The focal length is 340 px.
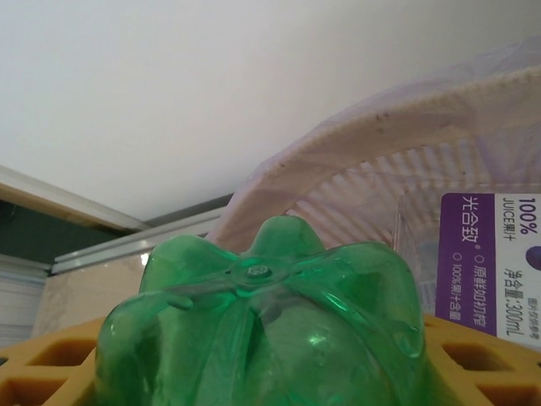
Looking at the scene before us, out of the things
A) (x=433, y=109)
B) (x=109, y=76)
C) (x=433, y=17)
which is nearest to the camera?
(x=433, y=109)

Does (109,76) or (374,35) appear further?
(109,76)

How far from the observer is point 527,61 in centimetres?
9.2

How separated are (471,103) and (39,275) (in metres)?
0.991

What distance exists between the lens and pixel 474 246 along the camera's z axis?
0.122 m

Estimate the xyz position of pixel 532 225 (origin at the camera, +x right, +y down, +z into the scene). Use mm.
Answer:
(91, 8, 116)

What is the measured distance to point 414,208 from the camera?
5.62 inches

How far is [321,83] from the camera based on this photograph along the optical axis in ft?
1.271

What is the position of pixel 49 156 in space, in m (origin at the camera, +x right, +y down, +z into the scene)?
(-0.352, -0.074, 0.528)

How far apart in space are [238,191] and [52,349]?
0.259 ft

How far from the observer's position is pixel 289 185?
127 mm

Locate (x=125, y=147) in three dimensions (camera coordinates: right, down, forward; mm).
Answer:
(-222, -84, 507)

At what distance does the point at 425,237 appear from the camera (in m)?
0.145

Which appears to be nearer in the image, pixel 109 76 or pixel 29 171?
pixel 109 76

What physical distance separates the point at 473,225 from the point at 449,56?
0.300 m

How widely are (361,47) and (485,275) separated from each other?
0.292 m

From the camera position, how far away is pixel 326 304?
6.4 centimetres

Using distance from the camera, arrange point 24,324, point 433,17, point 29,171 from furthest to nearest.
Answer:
point 24,324 > point 29,171 > point 433,17

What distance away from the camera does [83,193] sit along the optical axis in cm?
65.0

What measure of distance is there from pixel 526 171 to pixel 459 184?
2.1 cm

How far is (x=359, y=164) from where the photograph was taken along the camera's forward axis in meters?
0.129

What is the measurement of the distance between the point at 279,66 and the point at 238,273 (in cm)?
33.4
